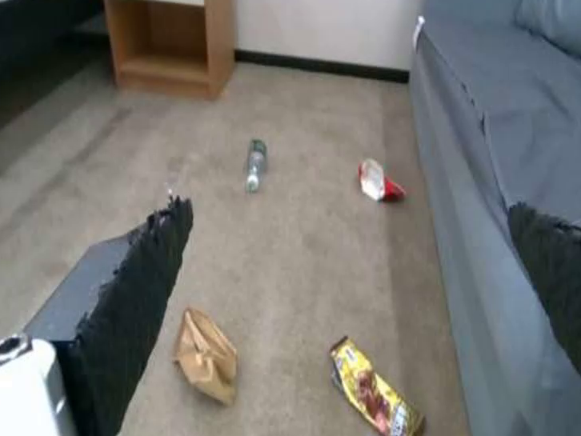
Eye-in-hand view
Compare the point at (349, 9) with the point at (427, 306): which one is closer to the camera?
the point at (427, 306)
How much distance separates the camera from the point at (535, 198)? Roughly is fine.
607 millimeters
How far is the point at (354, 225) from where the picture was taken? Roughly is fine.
1108 millimeters
